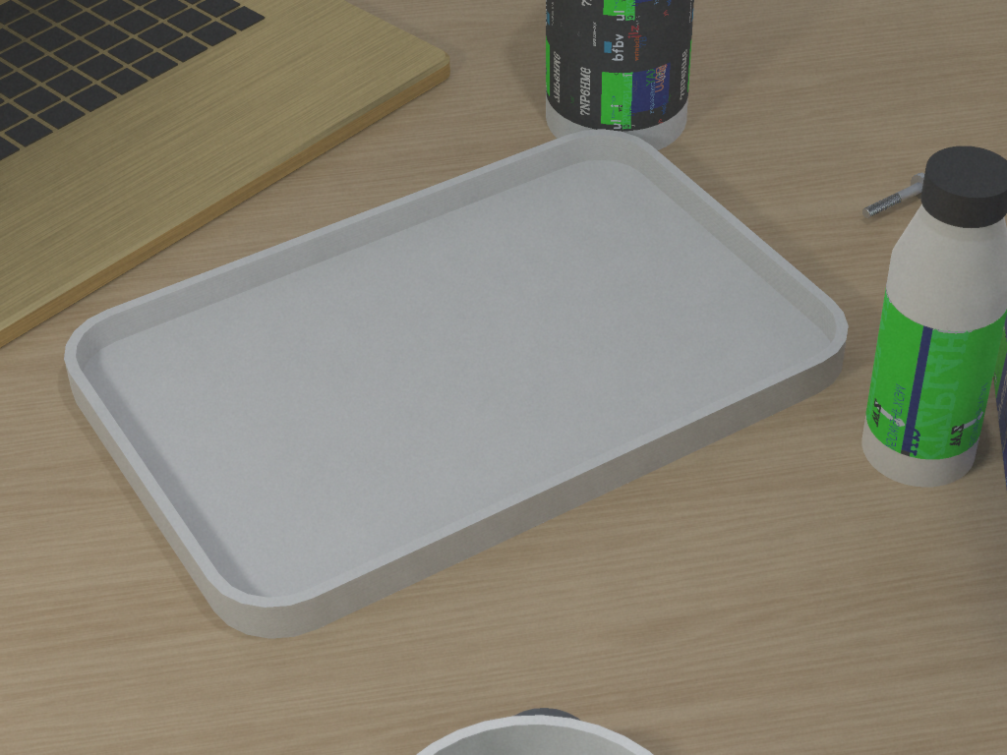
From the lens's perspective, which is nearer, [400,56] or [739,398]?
[739,398]

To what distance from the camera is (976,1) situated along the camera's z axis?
97.1cm

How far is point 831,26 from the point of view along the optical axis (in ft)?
3.14

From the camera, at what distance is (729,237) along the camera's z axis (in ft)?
2.67

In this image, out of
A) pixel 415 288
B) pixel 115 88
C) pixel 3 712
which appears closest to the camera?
pixel 3 712

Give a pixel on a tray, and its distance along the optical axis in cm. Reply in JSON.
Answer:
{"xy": [444, 375], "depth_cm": 76.2}

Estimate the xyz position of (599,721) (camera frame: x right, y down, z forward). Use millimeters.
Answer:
(33, 117, 637)

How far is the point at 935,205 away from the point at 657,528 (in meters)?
0.16

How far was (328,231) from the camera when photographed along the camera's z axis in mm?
810

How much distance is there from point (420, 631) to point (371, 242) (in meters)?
0.22

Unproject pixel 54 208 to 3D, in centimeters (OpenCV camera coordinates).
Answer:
(-20.0, -7.5, 83.3)

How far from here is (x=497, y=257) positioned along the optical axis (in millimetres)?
817

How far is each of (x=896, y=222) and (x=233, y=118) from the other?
0.31m

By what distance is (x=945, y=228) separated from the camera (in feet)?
2.11

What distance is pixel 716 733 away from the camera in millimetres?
632

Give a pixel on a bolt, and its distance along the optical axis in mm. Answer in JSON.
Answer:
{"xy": [896, 197], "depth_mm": 836}

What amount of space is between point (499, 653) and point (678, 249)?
23.5 cm

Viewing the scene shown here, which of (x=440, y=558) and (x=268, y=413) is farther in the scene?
(x=268, y=413)

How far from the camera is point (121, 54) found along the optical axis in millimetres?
923
